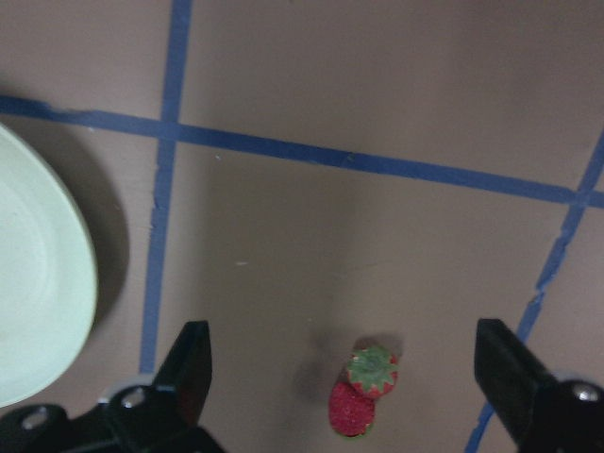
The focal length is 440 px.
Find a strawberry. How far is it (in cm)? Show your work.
Position in the image: (372, 367)
Endpoints: (371, 345), (371, 398)
Span in the image = 398 - 345 = 53 px
Physical span ≈ 3.1 cm
Distance = focal length · physical span / span in the image = 440 · 3.1 / 53 = 25.7 cm
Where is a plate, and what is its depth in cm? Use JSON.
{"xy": [47, 255], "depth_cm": 25.2}
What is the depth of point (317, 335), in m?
0.28
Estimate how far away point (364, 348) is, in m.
0.29
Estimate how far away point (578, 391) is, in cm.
10.2
